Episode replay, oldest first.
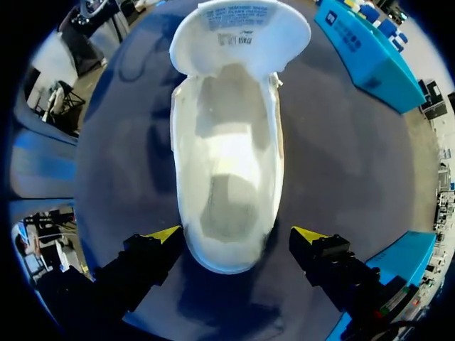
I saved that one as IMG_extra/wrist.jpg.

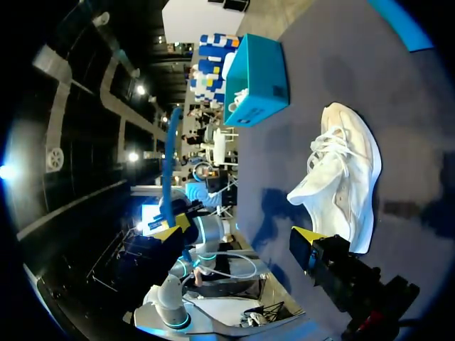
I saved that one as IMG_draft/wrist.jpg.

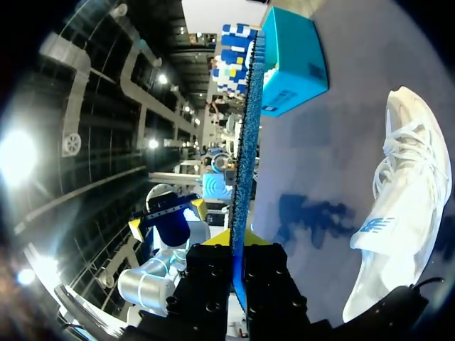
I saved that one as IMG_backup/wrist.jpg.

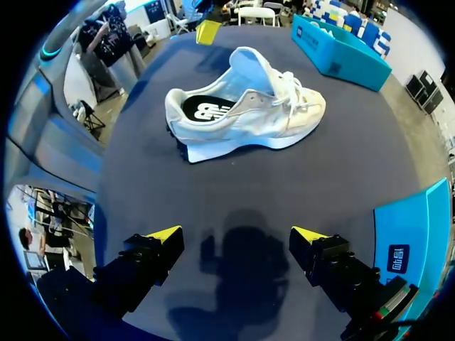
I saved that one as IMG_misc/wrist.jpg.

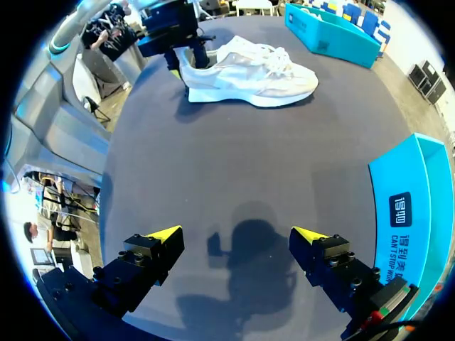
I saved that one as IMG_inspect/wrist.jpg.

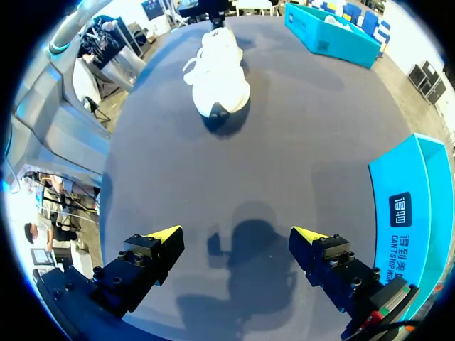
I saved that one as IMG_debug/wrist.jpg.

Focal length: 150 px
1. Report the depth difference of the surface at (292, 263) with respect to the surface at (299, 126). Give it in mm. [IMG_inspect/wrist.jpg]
-61 millimeters
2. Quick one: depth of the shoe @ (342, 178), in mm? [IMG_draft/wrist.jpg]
159 millimeters
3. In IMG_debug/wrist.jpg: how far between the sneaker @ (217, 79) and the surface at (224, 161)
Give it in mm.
143 millimeters
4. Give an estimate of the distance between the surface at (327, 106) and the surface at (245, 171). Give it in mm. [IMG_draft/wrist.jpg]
612 millimeters
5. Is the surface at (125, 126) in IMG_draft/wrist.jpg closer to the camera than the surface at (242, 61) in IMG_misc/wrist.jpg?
No
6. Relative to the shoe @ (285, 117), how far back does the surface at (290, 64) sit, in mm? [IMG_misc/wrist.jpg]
143 millimeters
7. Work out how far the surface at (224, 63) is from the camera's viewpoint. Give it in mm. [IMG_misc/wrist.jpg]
366 millimeters
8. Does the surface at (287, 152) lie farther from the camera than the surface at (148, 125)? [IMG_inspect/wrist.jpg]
No
